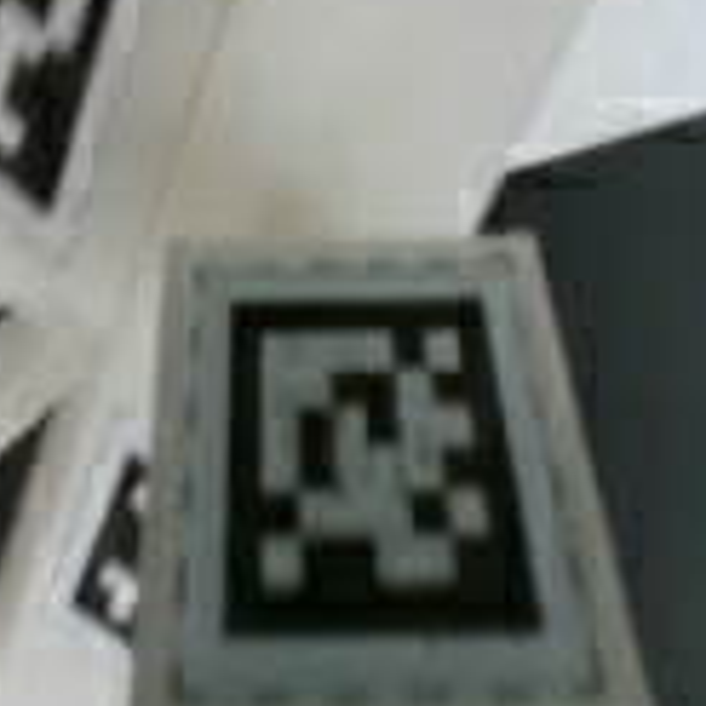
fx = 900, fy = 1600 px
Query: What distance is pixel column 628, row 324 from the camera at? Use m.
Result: approx. 0.233m
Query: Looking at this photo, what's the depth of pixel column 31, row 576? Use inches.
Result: approx. 4.9in
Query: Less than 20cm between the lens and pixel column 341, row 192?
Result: yes
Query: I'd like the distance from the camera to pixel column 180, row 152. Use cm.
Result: approx. 10.0cm
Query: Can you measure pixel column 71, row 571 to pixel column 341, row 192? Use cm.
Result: approx. 5.1cm
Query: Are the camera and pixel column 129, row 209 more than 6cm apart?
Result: yes
